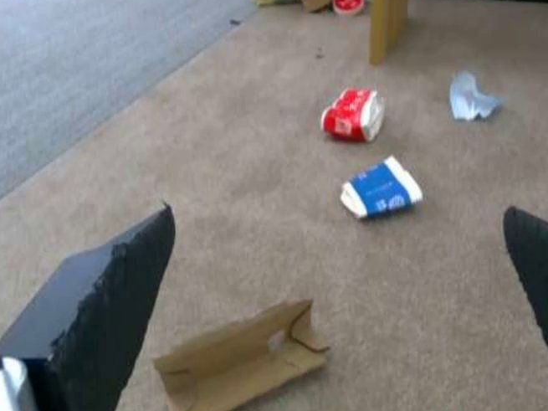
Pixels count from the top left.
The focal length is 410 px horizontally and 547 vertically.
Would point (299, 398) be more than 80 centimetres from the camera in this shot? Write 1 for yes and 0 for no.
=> 0
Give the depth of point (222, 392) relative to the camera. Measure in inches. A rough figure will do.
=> Somewhere near 20 inches.
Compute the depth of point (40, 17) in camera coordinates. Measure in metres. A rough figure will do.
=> It's about 1.82 metres away.
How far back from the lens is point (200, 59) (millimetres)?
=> Approximately 1324 millimetres.
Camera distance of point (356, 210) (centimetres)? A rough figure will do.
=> Point (356, 210) sits about 70 centimetres away.
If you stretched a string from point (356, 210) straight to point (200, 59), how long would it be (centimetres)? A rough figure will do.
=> Roughly 81 centimetres in a straight line.
